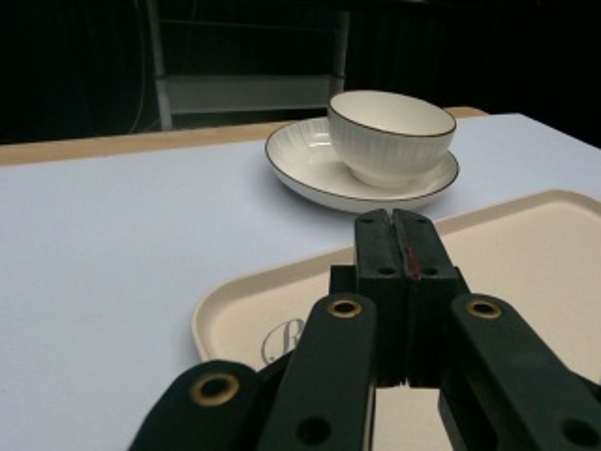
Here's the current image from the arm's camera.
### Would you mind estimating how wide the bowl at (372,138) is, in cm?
It measures about 10.0 cm.

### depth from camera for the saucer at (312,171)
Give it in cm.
Depth: 39.2 cm.

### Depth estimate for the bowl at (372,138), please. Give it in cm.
Estimated at 32.0 cm.

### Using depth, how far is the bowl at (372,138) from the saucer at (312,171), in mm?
Close to 91 mm.

